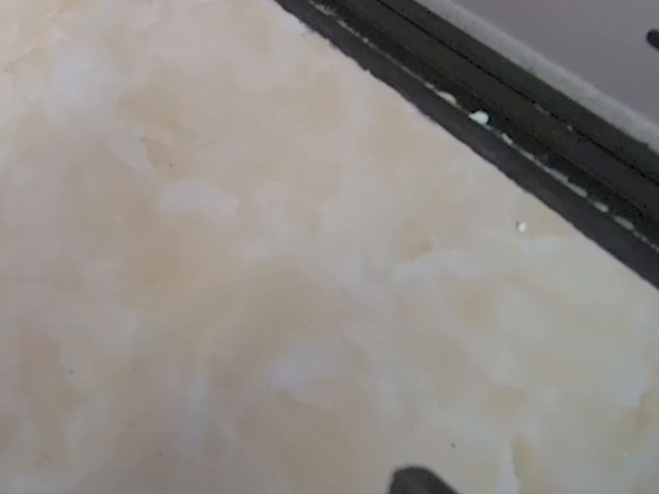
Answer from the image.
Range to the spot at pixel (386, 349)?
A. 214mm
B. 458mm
A.
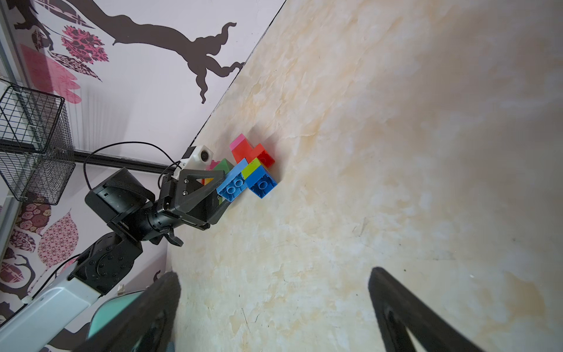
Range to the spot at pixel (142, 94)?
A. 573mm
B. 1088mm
A.
